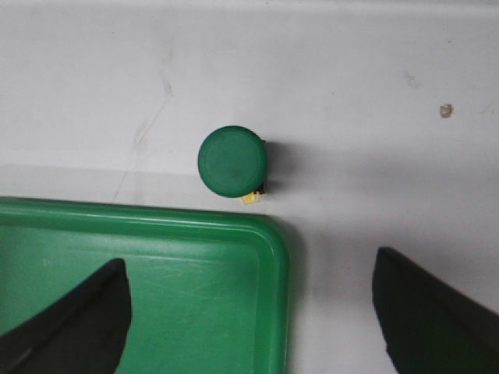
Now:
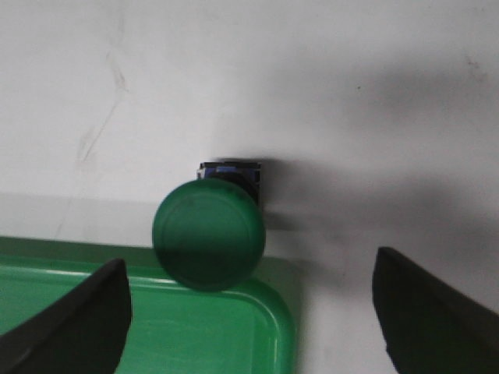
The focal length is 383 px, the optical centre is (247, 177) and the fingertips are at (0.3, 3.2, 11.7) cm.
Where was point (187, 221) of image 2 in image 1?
[220, 150]
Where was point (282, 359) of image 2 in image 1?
[280, 279]
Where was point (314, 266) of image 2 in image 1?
[305, 222]
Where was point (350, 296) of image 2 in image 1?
[332, 245]
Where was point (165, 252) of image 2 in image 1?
[206, 169]
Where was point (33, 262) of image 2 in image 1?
[97, 210]
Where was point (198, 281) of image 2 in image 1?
[225, 187]
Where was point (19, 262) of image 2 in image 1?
[85, 209]
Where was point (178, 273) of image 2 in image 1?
[213, 182]
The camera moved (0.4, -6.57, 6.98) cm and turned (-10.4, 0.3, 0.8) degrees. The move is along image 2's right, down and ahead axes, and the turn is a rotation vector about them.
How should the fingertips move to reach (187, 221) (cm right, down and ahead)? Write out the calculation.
In image 1: (220, 150)
Lens distortion: small
With the camera's turn undone = (220, 150) rotated by (10.4, -0.3, -0.8) degrees = (216, 79)
Disparity in y = 79 - 221 = -142 px
Pixels from centre = 79 - 177 = -98 px
Depth = (focal length · move down - pixels from centre · move ahead) / disparity = (383 · (-6.57) - (-98) · 6.98) / (-142) = (-2516.31 - (-684.04)) / (-142) = -1832.27 / (-142) = 12.9 cm
Right of the camera = (x - centre x) · depth / focal length = (187 - 247) · 12.9 / 383 = -2.0 cm
Down from the camera = (y - centre y) · depth / focal length = (221 - 177) · 12.9 / 383 = 1.5 cm
Offset = (right, down, depth) - fingertips = (-2.0, 1.5, 12.9) - (0.3, 3.2, 11.7) = (-2.3, -1.7, 1.2) cm
Between the fingers? no
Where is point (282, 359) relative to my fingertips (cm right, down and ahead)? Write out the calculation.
In image 1: (280, 279)
Lens distortion: small
With the camera's turn undone = (280, 279) rotated by (10.4, -0.3, -0.8) degrees = (278, 207)
Disparity in y = 207 - 359 = -152 px
Pixels from centre = 207 - 177 = 30 px
Depth = (focal length · move down - pixels from centre · move ahead) / disparity = (383 · (-6.57) - 30 · 6.98) / (-152) = (-2516.31 - 209.4) / (-152) = -2725.71 / (-152) = 17.9 cm
Right of the camera = (x - centre x) · depth / focal length = (282 - 247) · 17.9 / 383 = 1.6 cm
Down from the camera = (y - centre y) · depth / focal length = (359 - 177) · 17.9 / 383 = 8.5 cm
Offset = (right, down, depth) - fingertips = (1.6, 8.5, 17.9) - (0.3, 3.2, 11.7) = (1.3, 5.3, 6.2) cm
Between the fingers? no
